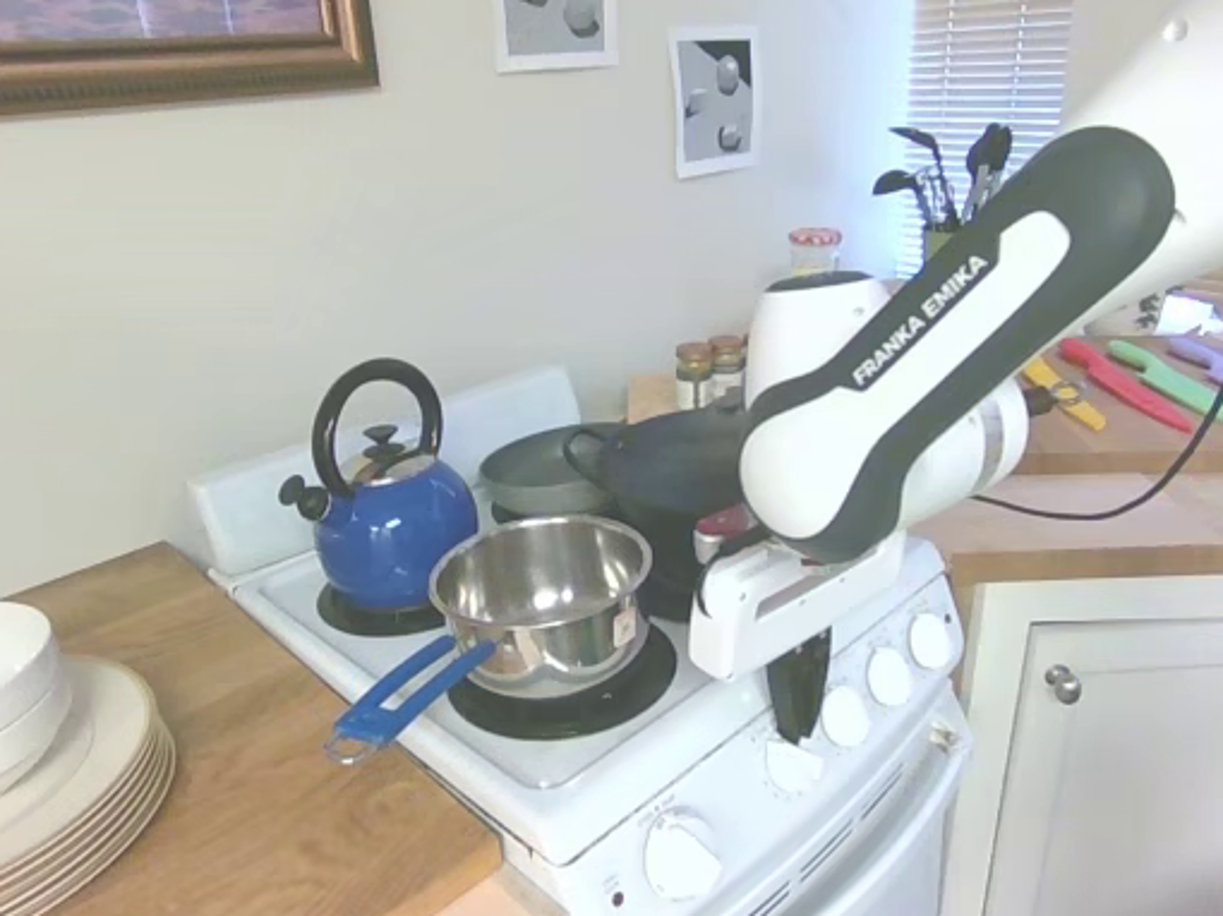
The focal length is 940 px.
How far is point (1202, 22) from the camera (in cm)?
35.6
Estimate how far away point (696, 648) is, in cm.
62.4
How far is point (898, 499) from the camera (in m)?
0.467
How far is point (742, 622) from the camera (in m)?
0.607
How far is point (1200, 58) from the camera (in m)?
0.354
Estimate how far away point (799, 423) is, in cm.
47.4
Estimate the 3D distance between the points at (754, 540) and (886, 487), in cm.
16.8
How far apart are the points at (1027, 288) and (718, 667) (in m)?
0.319
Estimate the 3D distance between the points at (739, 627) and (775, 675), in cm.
10.5
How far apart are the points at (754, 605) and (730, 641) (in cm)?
2.8
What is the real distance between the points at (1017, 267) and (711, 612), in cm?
30.0
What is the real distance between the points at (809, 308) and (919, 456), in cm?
14.5
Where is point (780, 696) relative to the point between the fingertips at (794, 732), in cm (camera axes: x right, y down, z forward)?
-1.5, -3.3, -2.0
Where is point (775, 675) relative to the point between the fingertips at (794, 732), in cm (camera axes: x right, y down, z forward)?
-2.0, -5.0, -2.7
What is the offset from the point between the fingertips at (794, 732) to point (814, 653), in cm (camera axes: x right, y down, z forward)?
0.7, -6.7, -3.2
